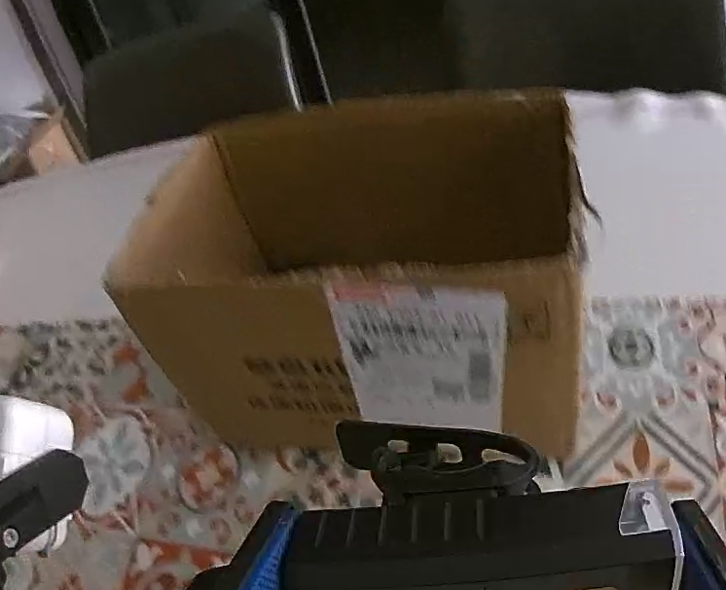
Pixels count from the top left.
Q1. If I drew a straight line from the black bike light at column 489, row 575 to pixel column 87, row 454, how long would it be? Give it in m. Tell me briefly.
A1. That's roughly 0.419 m.

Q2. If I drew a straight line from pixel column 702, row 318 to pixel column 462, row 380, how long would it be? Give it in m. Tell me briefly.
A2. That's roughly 0.201 m.

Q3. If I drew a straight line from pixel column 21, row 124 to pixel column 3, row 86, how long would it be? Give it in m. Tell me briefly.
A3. That's roughly 0.210 m.

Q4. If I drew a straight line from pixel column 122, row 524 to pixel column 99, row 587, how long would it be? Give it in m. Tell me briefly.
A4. That's roughly 0.048 m.

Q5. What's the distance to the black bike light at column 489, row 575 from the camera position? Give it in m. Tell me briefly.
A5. Somewhere near 0.093 m.

